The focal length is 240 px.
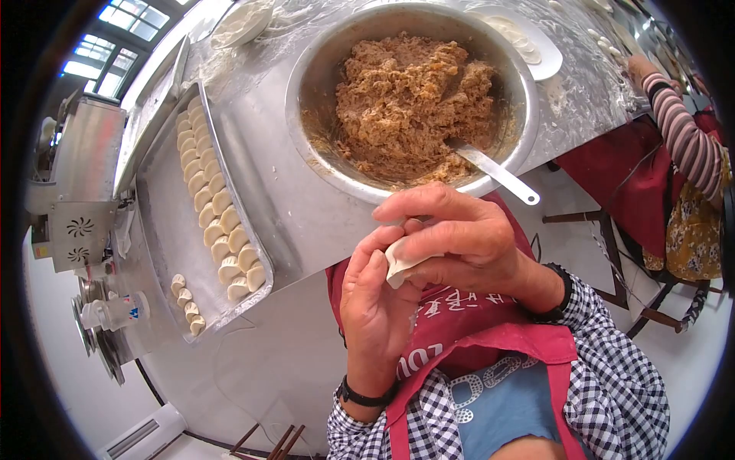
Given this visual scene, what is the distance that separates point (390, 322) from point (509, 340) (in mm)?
108

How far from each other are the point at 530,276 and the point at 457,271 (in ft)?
0.275

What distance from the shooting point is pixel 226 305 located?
34.9 cm

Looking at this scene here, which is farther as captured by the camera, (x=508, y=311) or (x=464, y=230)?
(x=508, y=311)

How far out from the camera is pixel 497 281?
0.161m

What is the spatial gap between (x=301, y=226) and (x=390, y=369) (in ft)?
0.724

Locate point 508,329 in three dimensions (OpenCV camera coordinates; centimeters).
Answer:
(11.3, 8.0, 17.6)

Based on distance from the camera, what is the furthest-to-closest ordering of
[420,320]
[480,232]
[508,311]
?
[420,320] → [508,311] → [480,232]

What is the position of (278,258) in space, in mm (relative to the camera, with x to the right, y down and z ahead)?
(-157, 29, 331)

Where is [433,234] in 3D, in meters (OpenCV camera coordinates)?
(0.033, -0.003, 0.148)

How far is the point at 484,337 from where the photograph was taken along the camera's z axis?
0.171m

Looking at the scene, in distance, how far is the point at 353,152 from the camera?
287 mm

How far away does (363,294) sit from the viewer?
0.581 ft

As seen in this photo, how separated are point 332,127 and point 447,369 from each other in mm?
324

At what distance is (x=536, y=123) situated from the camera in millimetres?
188

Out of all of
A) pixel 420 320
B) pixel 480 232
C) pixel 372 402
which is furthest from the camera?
pixel 420 320

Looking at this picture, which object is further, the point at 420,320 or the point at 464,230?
the point at 420,320

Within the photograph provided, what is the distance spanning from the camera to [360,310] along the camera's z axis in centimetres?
17.5

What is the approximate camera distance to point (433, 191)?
15.2cm

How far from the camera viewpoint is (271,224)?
0.331 meters

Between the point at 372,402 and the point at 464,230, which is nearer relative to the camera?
the point at 464,230

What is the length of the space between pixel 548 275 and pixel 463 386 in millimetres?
147

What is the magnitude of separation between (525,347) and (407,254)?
0.131 m
